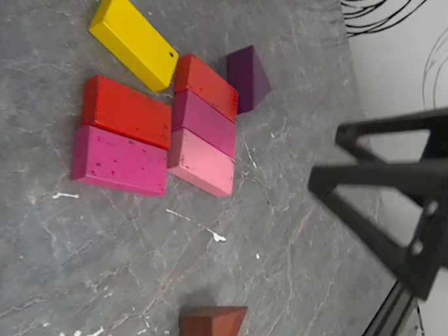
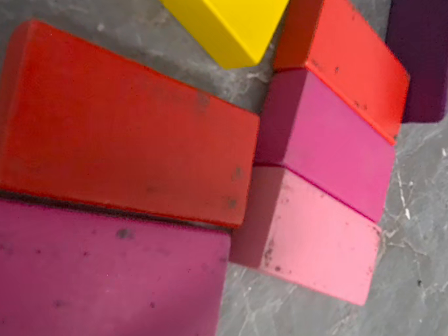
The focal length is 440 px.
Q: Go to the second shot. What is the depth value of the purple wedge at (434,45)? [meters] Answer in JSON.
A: {"result_m": 0.171}
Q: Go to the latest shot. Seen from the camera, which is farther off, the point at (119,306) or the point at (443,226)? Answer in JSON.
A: {"result": "point at (443,226)"}
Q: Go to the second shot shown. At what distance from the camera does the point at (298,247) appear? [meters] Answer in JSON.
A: {"result_m": 0.132}
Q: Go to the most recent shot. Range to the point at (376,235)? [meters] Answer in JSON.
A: {"result_m": 0.161}
